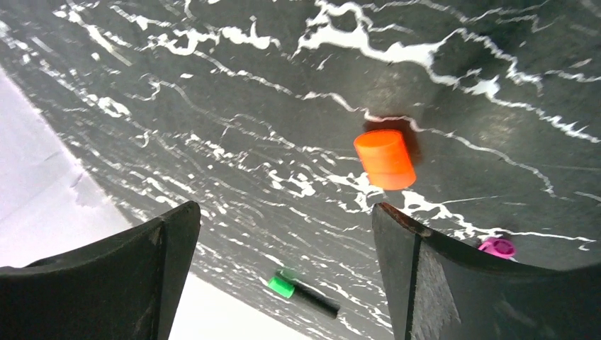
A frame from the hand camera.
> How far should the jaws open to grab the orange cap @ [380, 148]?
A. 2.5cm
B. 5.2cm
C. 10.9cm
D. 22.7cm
A.
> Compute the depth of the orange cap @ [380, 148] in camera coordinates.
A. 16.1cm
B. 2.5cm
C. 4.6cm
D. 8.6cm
A.
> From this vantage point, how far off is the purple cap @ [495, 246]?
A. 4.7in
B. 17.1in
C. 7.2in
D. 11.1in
C.
